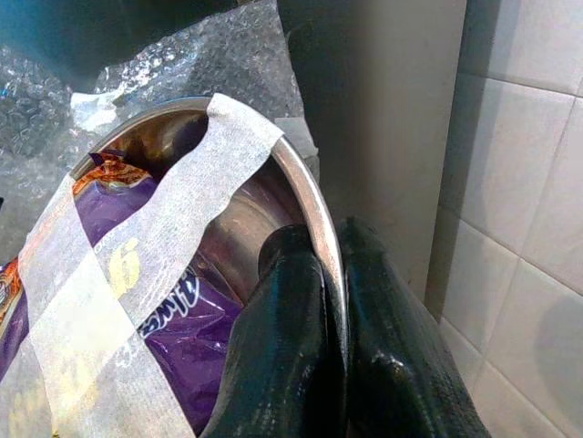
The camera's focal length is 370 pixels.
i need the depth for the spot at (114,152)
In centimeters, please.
About 16.0 cm
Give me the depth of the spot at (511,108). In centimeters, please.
About 48.8 cm
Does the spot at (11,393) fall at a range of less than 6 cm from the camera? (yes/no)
No
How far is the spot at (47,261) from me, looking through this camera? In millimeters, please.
About 136 mm
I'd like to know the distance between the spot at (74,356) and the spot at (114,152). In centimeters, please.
About 8.7 cm
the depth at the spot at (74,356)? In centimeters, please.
About 10.9 cm
